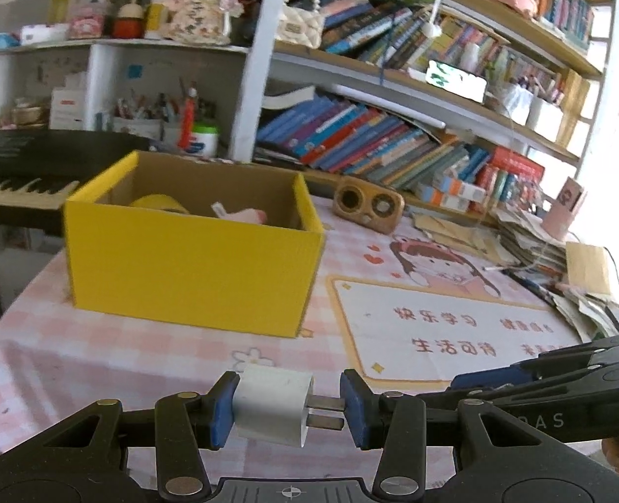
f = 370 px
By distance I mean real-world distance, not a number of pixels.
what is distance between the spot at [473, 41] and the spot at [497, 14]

Approximately 11.9 centimeters.

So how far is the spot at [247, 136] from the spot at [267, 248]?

Approximately 53.1 centimeters.

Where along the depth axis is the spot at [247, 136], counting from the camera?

Approximately 77.3 centimeters.

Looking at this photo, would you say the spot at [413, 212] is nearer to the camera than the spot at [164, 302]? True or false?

False.

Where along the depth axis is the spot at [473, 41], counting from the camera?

Approximately 77.1 centimeters.

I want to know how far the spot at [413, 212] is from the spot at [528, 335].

Approximately 48.1 centimeters.

